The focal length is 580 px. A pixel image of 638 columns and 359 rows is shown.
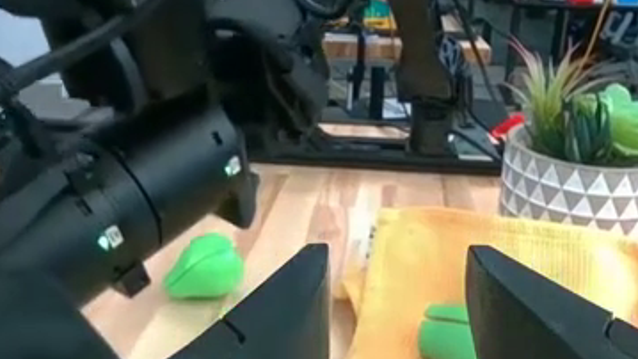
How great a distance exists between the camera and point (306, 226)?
1.918 ft

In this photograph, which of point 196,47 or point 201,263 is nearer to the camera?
point 196,47

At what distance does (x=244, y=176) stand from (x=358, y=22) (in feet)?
5.160

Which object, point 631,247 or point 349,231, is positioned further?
point 349,231

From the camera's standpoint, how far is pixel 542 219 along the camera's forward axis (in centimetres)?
42.2

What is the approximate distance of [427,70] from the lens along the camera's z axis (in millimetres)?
640

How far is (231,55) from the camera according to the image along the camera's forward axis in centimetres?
25.4

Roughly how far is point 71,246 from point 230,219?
0.294 feet

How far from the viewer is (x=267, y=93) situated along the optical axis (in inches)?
10.37

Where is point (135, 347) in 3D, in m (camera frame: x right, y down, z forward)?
(-0.126, 0.116, 0.411)

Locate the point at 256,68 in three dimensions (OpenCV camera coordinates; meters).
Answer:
(-0.027, -0.049, 0.258)

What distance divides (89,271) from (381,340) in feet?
0.771

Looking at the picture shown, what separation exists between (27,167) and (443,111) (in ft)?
1.862

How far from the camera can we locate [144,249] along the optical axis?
225mm

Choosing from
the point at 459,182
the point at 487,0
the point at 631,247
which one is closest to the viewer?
the point at 631,247

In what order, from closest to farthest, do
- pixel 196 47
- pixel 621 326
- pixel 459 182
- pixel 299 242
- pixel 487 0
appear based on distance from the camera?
pixel 621 326 < pixel 196 47 < pixel 299 242 < pixel 459 182 < pixel 487 0

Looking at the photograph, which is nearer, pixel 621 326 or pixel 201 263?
pixel 621 326

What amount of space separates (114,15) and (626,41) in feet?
13.101

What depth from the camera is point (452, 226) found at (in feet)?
1.360

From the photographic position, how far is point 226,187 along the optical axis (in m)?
0.252

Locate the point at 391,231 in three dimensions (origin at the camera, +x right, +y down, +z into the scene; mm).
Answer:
(56, 39, 436)

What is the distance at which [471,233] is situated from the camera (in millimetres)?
405

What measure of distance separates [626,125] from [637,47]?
3.702 m
